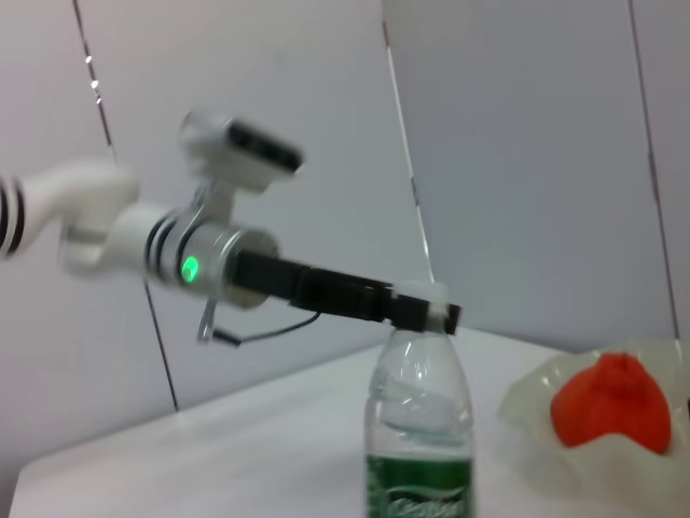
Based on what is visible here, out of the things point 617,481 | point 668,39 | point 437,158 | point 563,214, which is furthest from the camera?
point 437,158

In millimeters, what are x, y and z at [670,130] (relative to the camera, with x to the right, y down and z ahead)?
(292, -120, 607)

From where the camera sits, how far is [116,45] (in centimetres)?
80.8

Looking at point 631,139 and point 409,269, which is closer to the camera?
point 631,139

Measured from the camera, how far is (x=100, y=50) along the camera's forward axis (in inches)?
31.56

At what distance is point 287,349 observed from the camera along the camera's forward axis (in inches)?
36.01

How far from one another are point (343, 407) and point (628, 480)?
0.36 m

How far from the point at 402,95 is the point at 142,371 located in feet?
1.74

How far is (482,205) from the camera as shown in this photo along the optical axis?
866 mm

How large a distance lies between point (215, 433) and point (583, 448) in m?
0.44

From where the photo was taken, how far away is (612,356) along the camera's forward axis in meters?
0.49

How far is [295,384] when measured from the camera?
85.7cm

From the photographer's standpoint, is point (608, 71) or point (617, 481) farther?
point (608, 71)

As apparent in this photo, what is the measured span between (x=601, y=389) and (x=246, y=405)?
0.47 metres

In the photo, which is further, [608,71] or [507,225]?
[507,225]

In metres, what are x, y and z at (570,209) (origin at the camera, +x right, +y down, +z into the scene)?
(0.244, -0.057, 0.733)

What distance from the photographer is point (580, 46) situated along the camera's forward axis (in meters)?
0.67

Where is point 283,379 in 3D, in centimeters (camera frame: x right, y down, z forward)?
(-9.5, 16.2, 89.3)

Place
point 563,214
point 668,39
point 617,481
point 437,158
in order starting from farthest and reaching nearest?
point 437,158, point 563,214, point 668,39, point 617,481

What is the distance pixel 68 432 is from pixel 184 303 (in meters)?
0.21

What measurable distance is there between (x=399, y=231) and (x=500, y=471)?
51.4 centimetres

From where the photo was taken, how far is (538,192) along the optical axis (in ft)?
2.52

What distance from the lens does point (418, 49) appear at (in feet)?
2.97
